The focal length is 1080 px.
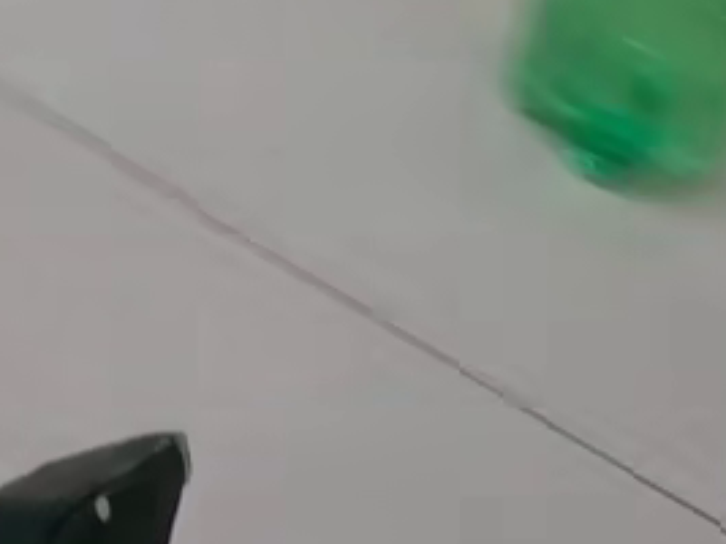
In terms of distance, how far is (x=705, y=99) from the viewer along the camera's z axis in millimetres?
270

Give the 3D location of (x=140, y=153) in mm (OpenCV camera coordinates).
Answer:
(-55, -29, 274)

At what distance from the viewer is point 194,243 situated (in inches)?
10.37

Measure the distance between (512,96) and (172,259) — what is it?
113 mm

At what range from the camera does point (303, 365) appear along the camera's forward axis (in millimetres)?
249

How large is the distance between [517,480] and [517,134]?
107 mm

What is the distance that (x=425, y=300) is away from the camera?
10.44 inches

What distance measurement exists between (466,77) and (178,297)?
113 millimetres

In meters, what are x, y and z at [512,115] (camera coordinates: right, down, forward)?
(0.043, -0.044, 0.308)

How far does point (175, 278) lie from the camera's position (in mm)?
256

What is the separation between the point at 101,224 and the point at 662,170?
5.80 inches

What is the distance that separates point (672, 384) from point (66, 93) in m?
0.17

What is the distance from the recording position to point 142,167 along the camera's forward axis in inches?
10.70

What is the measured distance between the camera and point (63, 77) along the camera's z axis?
0.28 m

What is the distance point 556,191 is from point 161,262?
10.8 centimetres

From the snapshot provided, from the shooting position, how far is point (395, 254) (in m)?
0.27

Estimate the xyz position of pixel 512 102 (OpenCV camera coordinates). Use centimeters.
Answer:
(4.3, -4.9, 31.2)

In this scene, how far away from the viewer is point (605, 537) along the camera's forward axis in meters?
0.23
